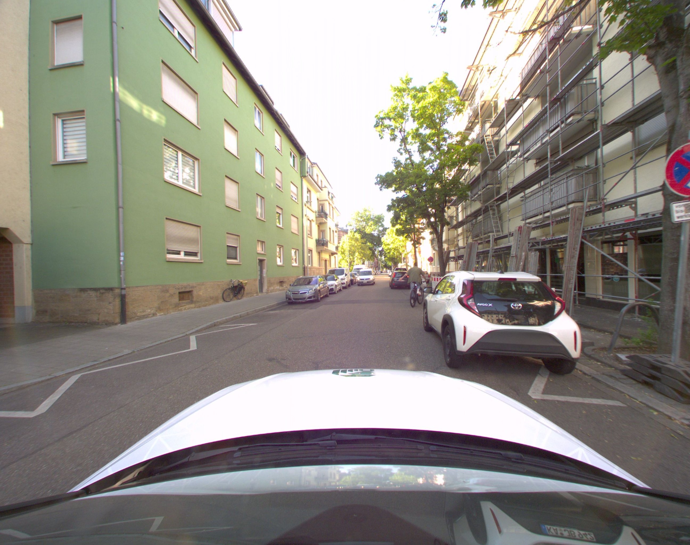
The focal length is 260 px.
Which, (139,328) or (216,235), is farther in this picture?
(216,235)

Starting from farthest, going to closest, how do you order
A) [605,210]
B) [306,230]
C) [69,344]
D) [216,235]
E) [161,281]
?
[306,230] → [216,235] → [161,281] → [605,210] → [69,344]

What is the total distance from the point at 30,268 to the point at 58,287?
3.52 ft

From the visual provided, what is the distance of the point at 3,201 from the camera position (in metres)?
7.61

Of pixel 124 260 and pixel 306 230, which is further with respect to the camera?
pixel 306 230

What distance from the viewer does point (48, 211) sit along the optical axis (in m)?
8.19

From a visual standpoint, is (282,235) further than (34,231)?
Yes

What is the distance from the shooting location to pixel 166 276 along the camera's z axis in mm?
9685

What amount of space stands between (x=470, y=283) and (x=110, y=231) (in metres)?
10.1

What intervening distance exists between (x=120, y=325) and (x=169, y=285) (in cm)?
227

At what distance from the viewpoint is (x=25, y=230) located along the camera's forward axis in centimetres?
806

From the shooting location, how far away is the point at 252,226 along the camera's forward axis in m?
16.1

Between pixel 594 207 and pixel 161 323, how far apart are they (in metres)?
13.2

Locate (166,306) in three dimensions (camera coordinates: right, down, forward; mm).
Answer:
(-6826, 1306, 9614)

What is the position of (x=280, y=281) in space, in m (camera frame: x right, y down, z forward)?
(-5.48, 0.79, 20.48)

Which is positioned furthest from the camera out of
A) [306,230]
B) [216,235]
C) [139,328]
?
[306,230]

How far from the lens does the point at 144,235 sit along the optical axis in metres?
8.82

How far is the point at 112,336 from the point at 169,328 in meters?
1.24

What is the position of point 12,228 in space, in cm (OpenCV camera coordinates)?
(-1019, -127, 779)

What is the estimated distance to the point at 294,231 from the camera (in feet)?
76.8

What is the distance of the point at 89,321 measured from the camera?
26.1ft

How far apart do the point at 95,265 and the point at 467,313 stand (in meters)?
10.5

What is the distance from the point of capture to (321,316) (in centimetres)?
895
